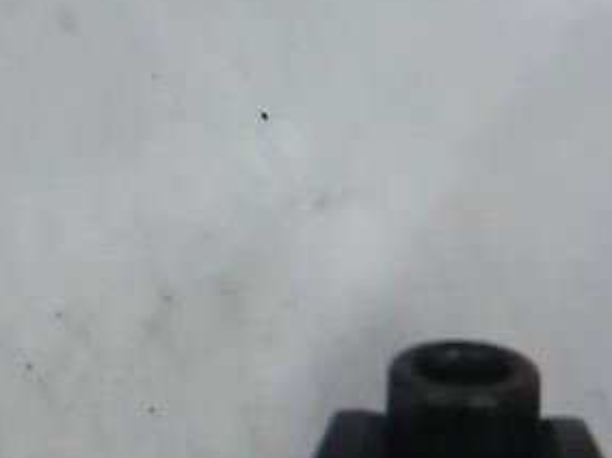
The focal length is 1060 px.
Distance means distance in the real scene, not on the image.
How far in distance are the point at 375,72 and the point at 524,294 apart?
4.58 inches

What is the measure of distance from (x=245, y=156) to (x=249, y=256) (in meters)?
0.044

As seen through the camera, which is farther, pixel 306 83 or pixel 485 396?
pixel 306 83

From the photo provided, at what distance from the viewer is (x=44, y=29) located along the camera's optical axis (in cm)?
40.3

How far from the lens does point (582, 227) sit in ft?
1.410

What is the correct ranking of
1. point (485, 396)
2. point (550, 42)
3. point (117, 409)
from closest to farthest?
point (485, 396), point (117, 409), point (550, 42)

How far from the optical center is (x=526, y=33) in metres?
0.498

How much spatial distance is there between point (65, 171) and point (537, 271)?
17.6 centimetres

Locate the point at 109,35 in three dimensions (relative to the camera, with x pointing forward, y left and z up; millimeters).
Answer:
(411, 73, 73)

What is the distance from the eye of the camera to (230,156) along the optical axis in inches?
15.42

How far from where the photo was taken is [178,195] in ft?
1.229

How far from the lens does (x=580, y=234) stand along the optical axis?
0.427 m

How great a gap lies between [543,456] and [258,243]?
26.8cm

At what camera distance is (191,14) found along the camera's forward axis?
43.2 cm

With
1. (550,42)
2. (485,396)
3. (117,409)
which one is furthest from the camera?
(550,42)

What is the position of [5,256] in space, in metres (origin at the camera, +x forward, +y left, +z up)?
(0.341, 0.090, -0.008)

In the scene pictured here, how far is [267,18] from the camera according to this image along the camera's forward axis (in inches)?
17.49

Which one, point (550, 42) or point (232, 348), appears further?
point (550, 42)

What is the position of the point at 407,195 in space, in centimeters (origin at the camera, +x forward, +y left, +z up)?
(40.7, -3.9, 1.3)

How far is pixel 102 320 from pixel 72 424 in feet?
0.114

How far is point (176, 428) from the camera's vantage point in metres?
0.323

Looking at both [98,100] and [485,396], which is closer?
[485,396]

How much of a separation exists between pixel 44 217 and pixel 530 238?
0.595 feet
